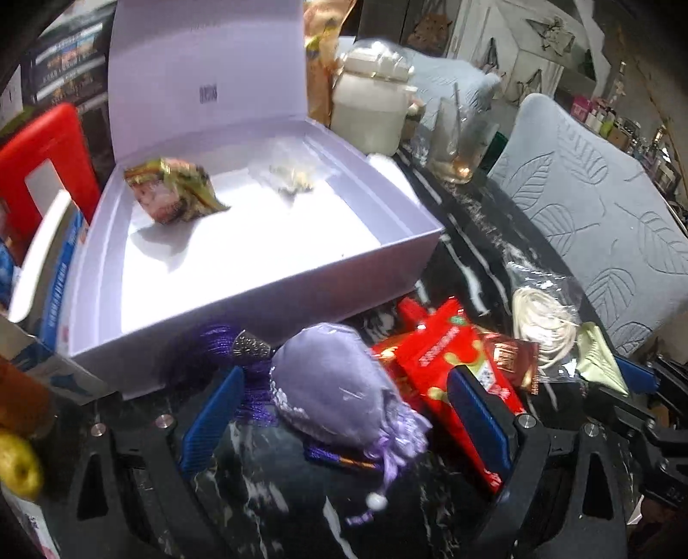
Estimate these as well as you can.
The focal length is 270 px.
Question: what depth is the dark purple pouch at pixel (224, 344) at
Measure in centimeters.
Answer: About 11 centimeters.

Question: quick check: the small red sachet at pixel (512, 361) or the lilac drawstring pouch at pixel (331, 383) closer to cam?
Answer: The lilac drawstring pouch is nearer.

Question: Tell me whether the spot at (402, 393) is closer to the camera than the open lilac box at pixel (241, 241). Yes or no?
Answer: Yes.

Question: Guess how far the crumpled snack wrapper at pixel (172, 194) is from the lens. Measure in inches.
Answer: Roughly 7 inches from the viewpoint.

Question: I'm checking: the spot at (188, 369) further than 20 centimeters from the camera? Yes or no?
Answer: No.

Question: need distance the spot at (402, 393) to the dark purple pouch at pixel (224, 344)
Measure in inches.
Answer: 3 inches

